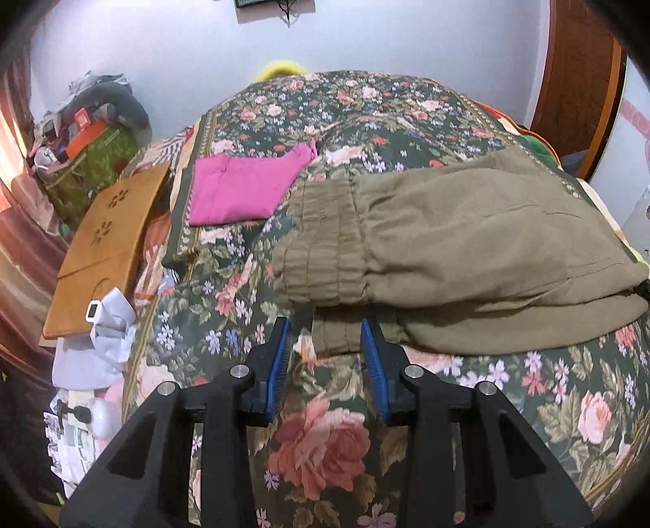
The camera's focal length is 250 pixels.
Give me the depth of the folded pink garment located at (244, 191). 398 mm
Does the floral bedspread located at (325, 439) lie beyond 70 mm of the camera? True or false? True
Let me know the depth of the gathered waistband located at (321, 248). 149 mm
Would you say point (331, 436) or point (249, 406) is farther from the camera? Point (331, 436)
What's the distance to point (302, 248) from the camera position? 147 mm
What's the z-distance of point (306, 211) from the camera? 200 mm
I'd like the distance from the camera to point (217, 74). 1025 mm
